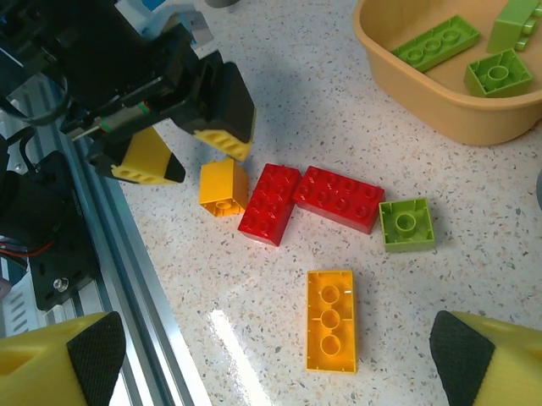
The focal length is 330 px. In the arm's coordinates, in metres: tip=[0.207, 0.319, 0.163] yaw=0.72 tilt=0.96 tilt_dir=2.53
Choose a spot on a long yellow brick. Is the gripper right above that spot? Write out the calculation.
Long yellow brick: pixel (330, 321)
Spot straight below the gripper: (344, 351)
Gap right in the image ≈ -0.007 m
Gap up in the image ≈ 0.018 m
Image right, in the arm's axes = (cos(yaw), sin(yaw)) = (cos(0.72), sin(0.72)) = (0.752, 0.659)
Image up, in the arm's axes = (-sin(yaw), cos(yaw)) = (-0.659, 0.752)
Move = gap right × image right + gap up × image up = -0.007 × (0.752, 0.659) + 0.018 × (-0.659, 0.752) = (-0.017, 0.009) m
Target = tip + move = (0.207, 0.319) + (-0.017, 0.009) = (0.190, 0.328) m
Distance to move = √((-0.017)² + 0.009²) = 0.019 m
Lined up (within 0.02 m)? 0.019 < 0.02, so yes
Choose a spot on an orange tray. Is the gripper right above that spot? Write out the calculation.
Orange tray: pixel (440, 118)
Spot straight below the gripper: (344, 351)
Gap right in the image ≈ 0.086 m
Gap up in the image ≈ 0.152 m
Image right, in the arm's axes = (cos(yaw), sin(yaw)) = (cos(0.72), sin(0.72)) = (0.752, 0.659)
Image up, in the arm's axes = (-sin(yaw), cos(yaw)) = (-0.659, 0.752)
Move = gap right × image right + gap up × image up = 0.086 × (0.752, 0.659) + 0.152 × (-0.659, 0.752) = (-0.035, 0.171) m
Target = tip + move = (0.207, 0.319) + (-0.035, 0.171) = (0.172, 0.490) m
Distance to move = √((-0.035)² + 0.171²) = 0.175 m
Lined up (within 0.02 m)? 0.175 ≥ 0.02, so no
